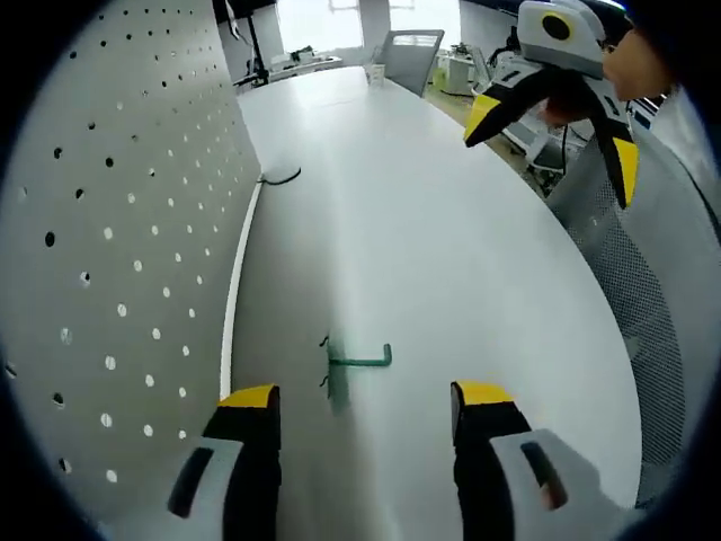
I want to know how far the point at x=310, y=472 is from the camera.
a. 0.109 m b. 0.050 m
a
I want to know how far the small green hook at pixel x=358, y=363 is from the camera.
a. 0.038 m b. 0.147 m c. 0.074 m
b
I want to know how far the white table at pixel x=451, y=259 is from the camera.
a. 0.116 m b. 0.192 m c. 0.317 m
b
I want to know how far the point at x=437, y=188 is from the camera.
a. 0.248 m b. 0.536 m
a
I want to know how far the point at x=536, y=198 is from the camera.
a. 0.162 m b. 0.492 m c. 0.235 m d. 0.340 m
c
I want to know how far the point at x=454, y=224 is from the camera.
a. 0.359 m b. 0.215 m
b
